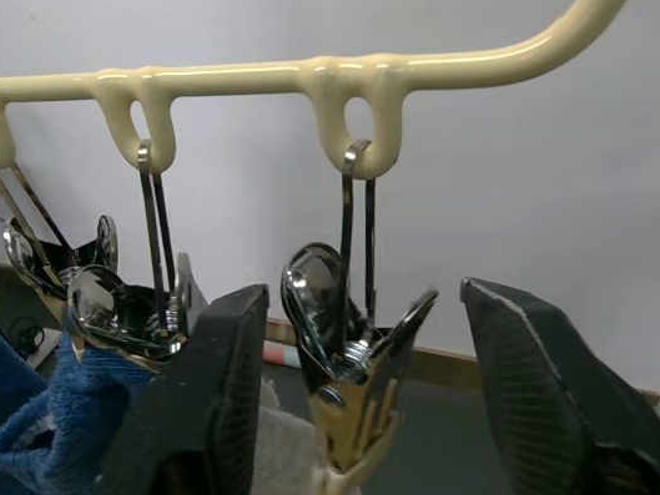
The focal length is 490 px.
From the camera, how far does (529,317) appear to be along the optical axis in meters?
0.08

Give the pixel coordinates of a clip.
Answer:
(353, 373)

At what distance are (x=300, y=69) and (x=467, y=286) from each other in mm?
71

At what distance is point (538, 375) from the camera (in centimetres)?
7.2

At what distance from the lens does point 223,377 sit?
6.9 cm

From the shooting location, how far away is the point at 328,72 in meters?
0.13

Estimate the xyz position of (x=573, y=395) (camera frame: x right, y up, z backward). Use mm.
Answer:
(32, -20, -65)

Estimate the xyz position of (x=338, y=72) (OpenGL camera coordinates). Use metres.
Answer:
(0.002, 0.045, -0.126)

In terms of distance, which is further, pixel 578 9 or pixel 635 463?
pixel 578 9

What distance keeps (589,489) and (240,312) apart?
0.06 meters

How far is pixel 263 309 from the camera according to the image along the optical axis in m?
0.10

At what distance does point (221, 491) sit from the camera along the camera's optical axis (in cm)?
6.4

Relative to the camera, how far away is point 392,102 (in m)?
0.12

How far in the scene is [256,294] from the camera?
98 millimetres

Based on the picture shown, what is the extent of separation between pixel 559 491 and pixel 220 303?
0.06 metres
